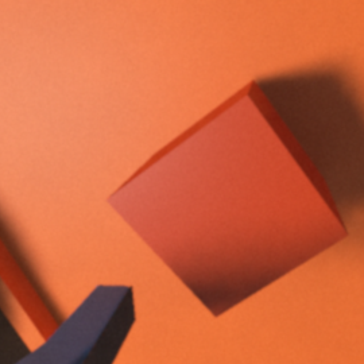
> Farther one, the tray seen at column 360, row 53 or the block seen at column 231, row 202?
the tray
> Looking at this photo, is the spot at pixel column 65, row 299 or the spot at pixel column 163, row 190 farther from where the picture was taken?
the spot at pixel column 65, row 299
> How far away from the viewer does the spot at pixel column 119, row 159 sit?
about 14.4 centimeters
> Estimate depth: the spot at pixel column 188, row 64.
about 12.8 centimeters
